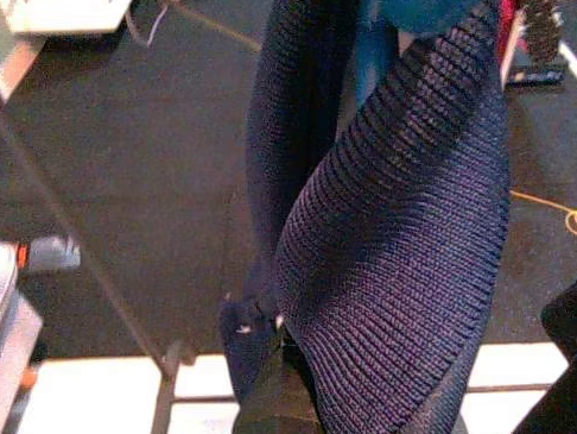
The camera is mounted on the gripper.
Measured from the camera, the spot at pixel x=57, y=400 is 36 in away.
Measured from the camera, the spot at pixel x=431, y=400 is 2 in away.
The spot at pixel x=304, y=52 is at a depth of 3 in.
